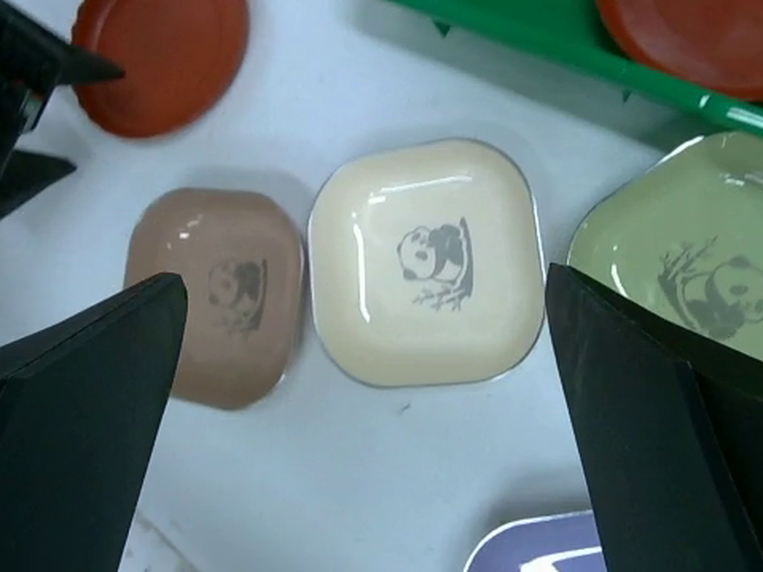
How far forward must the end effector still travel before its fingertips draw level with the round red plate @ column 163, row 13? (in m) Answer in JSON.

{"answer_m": 0.368}

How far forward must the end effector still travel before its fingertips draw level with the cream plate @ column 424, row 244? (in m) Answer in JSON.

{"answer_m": 0.159}

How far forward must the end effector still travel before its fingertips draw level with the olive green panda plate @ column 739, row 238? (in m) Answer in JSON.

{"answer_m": 0.124}

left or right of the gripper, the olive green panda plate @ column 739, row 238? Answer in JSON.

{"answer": "right"}

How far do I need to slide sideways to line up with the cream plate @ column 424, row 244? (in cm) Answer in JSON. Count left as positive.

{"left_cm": -3.0}

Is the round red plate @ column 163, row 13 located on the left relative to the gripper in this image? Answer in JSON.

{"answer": true}

